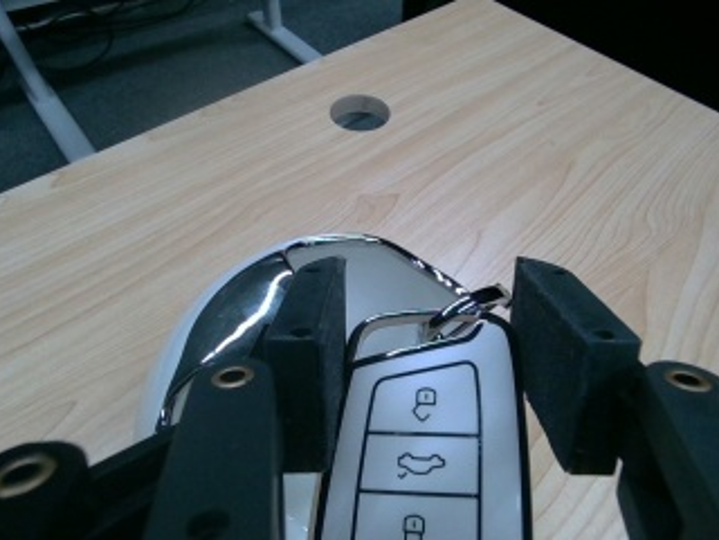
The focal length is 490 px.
How far is pixel (538, 176) from me, looking through this camera?
36.2cm.
How far is pixel (48, 217) from me, looking through this camera?
32.7cm.
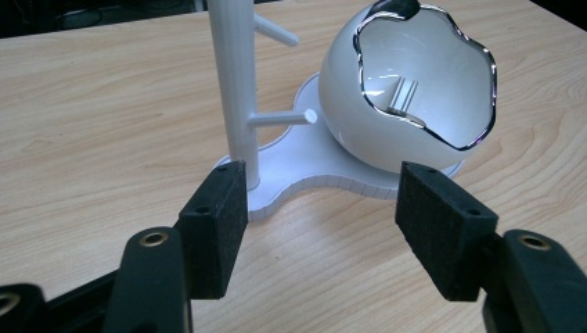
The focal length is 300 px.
How far is pixel (193, 25) from me, looking through this camera?
38.1cm.
How far is pixel (339, 297) from me, looking through this camera?
20.1cm.
